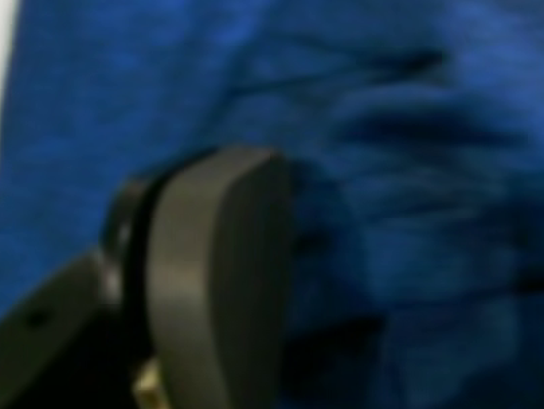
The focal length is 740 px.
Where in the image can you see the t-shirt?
(457, 123)

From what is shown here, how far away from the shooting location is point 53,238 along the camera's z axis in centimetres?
17.1

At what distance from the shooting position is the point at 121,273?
0.09m

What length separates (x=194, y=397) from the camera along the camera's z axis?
0.288 ft

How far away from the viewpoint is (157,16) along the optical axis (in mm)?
155
